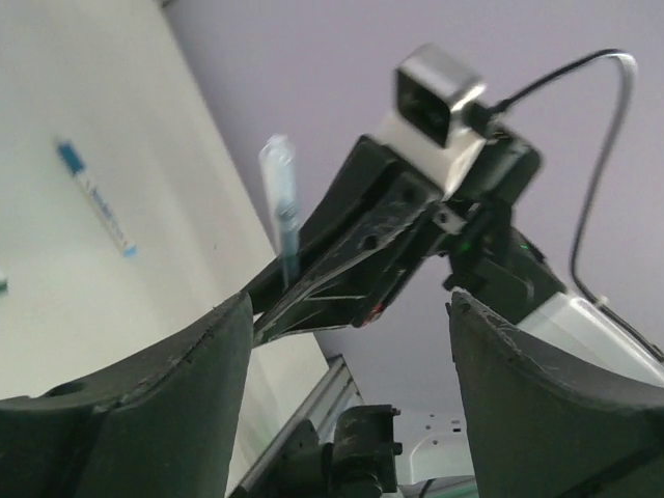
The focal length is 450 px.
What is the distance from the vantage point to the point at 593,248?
0.680 meters

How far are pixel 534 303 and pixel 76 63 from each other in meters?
0.542

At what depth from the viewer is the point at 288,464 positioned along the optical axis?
50.5 cm

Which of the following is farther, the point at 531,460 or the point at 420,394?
the point at 420,394

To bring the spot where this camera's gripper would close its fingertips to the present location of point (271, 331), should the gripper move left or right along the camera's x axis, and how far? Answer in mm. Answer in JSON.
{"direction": "left", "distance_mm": 37}

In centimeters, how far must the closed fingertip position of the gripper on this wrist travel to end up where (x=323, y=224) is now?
10.0

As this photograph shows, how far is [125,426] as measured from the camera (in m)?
0.068

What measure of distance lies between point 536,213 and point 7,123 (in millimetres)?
682

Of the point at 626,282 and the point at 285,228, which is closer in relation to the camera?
the point at 285,228

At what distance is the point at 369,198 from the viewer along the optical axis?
9.73 inches

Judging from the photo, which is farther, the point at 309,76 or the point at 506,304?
the point at 309,76

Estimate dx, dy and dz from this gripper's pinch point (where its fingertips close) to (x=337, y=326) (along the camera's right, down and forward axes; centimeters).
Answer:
(-0.3, 2.8, 12.0)

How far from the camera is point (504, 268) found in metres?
0.317

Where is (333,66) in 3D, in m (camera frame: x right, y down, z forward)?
(0.004, -0.308, 0.755)

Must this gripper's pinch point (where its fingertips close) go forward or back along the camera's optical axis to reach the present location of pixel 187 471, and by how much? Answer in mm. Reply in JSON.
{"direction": "back", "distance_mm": 57}

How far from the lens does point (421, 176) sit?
245 millimetres

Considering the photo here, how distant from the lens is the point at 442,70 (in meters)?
0.223

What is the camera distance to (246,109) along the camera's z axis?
0.805 metres

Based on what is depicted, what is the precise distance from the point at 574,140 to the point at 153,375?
0.738 metres

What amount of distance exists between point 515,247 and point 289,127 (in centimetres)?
55.4

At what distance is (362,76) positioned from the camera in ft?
2.438

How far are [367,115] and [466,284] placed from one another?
49.3cm

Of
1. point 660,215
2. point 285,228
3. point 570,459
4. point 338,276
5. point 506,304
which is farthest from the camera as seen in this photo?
point 660,215

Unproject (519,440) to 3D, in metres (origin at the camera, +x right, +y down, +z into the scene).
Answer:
(0.037, 0.037, 0.085)

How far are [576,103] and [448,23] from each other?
0.771 ft

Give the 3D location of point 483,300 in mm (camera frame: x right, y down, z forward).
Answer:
(113, 38, 325)

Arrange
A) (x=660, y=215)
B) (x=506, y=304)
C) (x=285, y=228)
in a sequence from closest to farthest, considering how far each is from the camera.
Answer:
(x=285, y=228) < (x=506, y=304) < (x=660, y=215)
